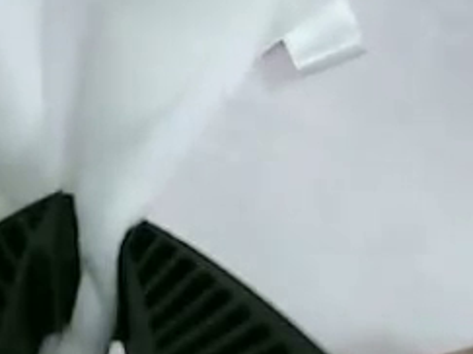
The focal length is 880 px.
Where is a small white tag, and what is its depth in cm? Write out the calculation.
Pixel: (324, 39)
Edges: (289, 54), (357, 20)
Size in the image = sqrt((357 - 289)^2 + (54 - 20)^2) = 76 px
True size: about 1.4 cm
Distance = focal length * true size / size in the image = 880 * 1.4 / 76 = 16.2 cm
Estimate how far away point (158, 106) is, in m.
0.141
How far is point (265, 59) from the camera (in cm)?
16.8
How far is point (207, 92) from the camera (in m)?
0.144
